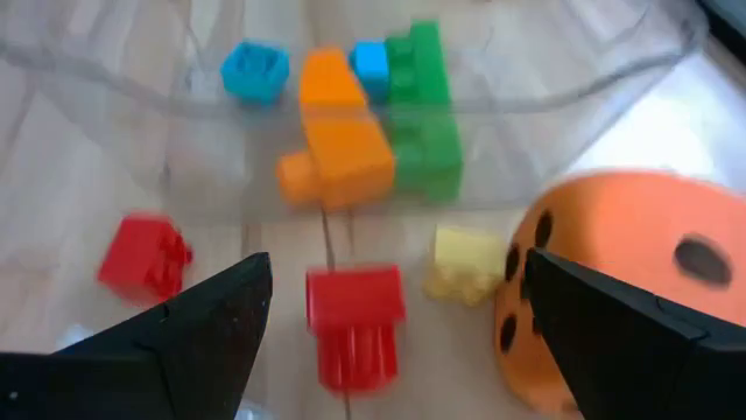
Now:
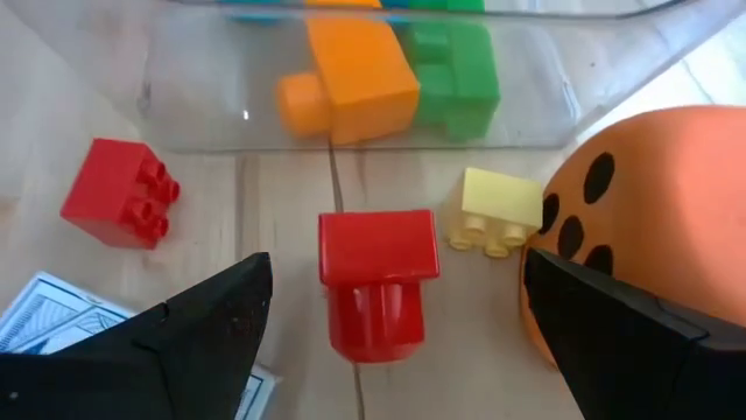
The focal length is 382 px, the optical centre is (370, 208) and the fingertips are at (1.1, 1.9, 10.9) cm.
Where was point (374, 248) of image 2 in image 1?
[351, 297]
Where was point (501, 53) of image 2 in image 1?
[464, 131]
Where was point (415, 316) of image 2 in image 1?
[389, 354]
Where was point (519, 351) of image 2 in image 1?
[492, 387]
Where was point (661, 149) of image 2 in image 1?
[583, 209]
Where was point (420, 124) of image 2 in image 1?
[398, 189]
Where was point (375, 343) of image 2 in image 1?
[356, 377]
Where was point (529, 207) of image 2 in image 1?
[493, 259]
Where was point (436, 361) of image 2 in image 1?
[416, 397]
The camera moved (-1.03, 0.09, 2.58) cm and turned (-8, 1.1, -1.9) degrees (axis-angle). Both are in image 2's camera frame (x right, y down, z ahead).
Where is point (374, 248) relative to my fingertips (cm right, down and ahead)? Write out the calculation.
Same point in image 1: (351, 297)
Lens distortion: small
Corrected for the turn = (351, 297) rotated by (8, -1.1, 1.9) degrees = (342, 241)
Disparity in x = 342 - 374 = -32 px
Pixels from centre = 342 - 370 = -28 px
Depth = (focal length · move right - pixels from centre · move ahead) / disparity = (382 · (-1.03) - (-28) · 2.58) / (-32) = (-393.46 - (-72.24)) / (-32) = -321.22 / (-32) = 10.0 cm
Right of the camera = (x - centre x) · depth / focal length = (374 - 370) · 10.0 / 382 = 0.1 cm
Down from the camera = (y - centre y) · depth / focal length = (248 - 208) · 10.0 / 382 = 1.0 cm
From the fingertips = (right, down, depth) - fingertips = (0.1, 1.0, 10.0) - (1.1, 1.9, 10.9) = (-1.0, -0.9, -0.9) cm
Between the fingers? maybe
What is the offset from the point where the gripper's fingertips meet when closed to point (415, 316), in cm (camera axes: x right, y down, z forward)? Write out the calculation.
Same point in image 1: (389, 354)
Lens distortion: small
Corrected for the turn = (389, 354) rotated by (8, -1.1, 1.9) degrees = (377, 296)
Disparity in x = 377 - 415 = -38 px
Pixels from centre = 377 - 370 = 7 px
Depth = (focal length · move right - pixels from centre · move ahead) / disparity = (382 · (-1.03) - 7 · 2.58) / (-38) = (-393.46 - 18.06) / (-38) = -411.52 / (-38) = 10.8 cm
Right of the camera = (x - centre x) · depth / focal length = (415 - 370) · 10.8 / 382 = 1.3 cm
Down from the camera = (y - centre y) · depth / focal length = (316 - 208) · 10.8 / 382 = 3.1 cm
From the fingertips = (right, down, depth) - fingertips = (1.3, 3.1, 10.8) - (1.1, 1.9, 10.9) = (0.2, 1.2, -0.1) cm
Between the fingers? maybe
